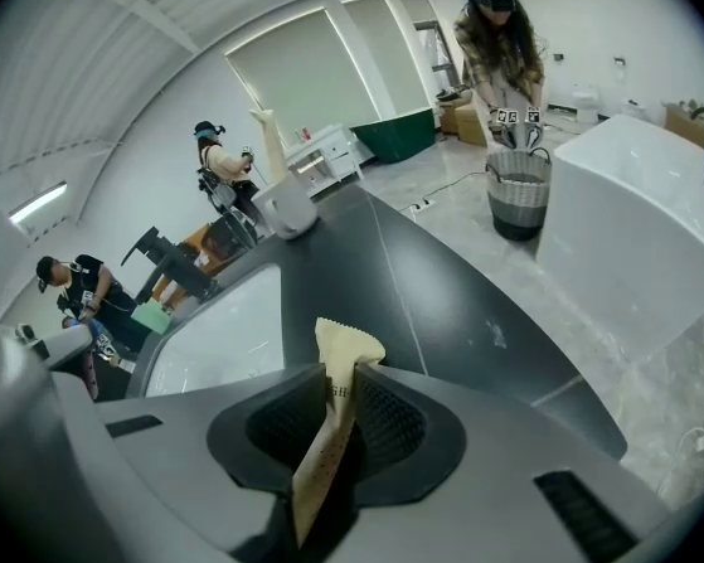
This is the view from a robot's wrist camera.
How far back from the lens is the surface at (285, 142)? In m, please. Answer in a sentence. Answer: The camera is 2.28m from the surface at (285, 142).
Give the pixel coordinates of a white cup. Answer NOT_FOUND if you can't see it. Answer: (286, 210)
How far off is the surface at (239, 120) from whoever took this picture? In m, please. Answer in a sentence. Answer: The camera is 1.84m from the surface at (239, 120).
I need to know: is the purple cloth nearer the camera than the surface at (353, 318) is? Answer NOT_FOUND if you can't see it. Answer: NOT_FOUND
